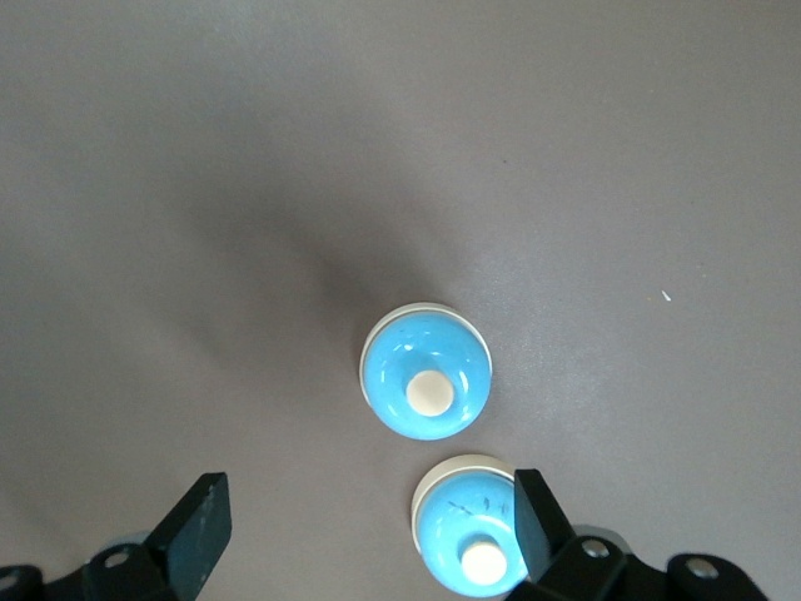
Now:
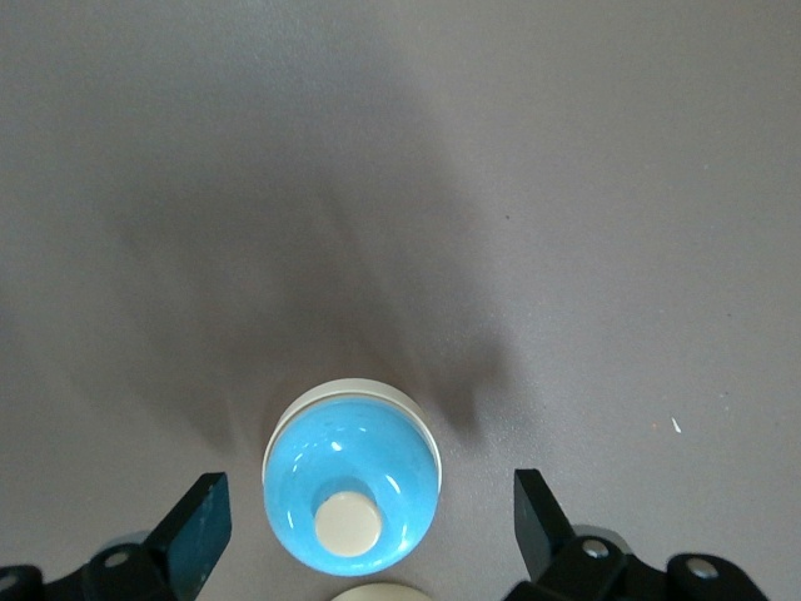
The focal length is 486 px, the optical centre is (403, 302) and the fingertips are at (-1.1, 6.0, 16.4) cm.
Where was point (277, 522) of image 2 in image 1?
[378, 408]
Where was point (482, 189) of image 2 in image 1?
[481, 143]
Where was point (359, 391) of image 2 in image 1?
[418, 309]
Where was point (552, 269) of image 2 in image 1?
[546, 194]
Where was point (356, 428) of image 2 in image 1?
[421, 333]
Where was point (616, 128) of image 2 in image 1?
[574, 76]
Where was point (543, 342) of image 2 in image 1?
[550, 250]
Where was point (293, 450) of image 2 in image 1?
[381, 354]
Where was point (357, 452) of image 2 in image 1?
[424, 347]
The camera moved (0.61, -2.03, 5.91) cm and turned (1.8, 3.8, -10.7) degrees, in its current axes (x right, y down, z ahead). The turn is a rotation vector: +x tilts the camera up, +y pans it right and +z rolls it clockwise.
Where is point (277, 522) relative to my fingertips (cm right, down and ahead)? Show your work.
In image 1: (378, 408)
Lens distortion: small
Without the rotation = (378, 408) rotated by (-1.8, -3.8, 10.7) degrees = (324, 415)
Disparity in y = 415 − 522 = -107 px
Pixels from centre = 415 − 302 = 113 px
Depth = (focal length × move down − pixels from centre × move ahead) ÷ disparity = (486 × (-2.03) − 113 × 5.91) ÷ (-107) = (-986.58 − 667.83) ÷ (-107) = -1654.41 ÷ (-107) = 15.5 cm
Right of the camera = (x − centre x) × depth ÷ focal length = (277 − 403) × 15.5 ÷ 486 = -4.0 cm
Down from the camera = (y − centre y) × depth ÷ focal length = (522 − 302) × 15.5 ÷ 486 = 7.0 cm
Offset = (right, down, depth) − fingertips = (-4.0, 7.0, 15.5) − (-1.1, 6.0, 16.4) = (-2.9, 1.0, -0.9) cm
If I closed now, would that point be between the fingertips? maybe
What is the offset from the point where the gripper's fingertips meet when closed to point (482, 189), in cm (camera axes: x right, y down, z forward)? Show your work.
In image 1: (481, 143)
Lens distortion: small
Without the rotation = (481, 143) rotated by (-1.8, -3.8, 10.7) degrees = (474, 175)
Disparity in y = 175 − 189 = -14 px
Pixels from centre = 175 − 302 = -127 px
Depth = (focal length × move down − pixels from centre × move ahead) ÷ disparity = (486 × (-2.03) − (-127) × 5.91) ÷ (-14) = (-986.58 − (-750.57)) ÷ (-14) = -236.01 ÷ (-14) = 16.9 cm
Right of the camera = (x − centre x) × depth ÷ focal length = (482 − 403) × 16.9 ÷ 486 = 2.7 cm
Down from the camera = (y − centre y) × depth ÷ focal length = (189 − 302) × 16.9 ÷ 486 = -3.9 cm
Offset = (right, down, depth) − fingertips = (2.7, -3.9, 16.9) − (-1.1, 6.0, 16.4) = (3.8, -9.9, 0.5) cm
If I closed now, would that point be between the fingertips? no
